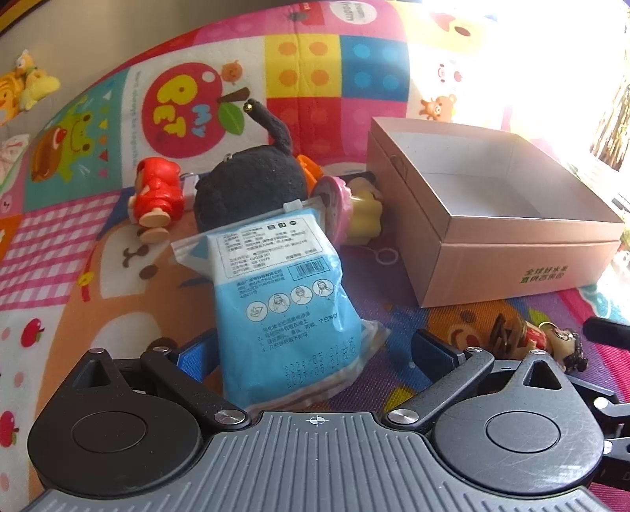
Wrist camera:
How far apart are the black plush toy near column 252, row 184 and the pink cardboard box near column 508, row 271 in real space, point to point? 0.177 meters
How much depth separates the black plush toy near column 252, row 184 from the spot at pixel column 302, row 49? 0.125 meters
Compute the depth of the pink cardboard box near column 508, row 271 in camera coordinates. 0.160 meters
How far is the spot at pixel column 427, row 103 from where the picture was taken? 0.367 meters
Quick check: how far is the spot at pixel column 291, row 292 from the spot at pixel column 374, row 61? 0.358 meters
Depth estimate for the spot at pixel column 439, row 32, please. 0.324 meters
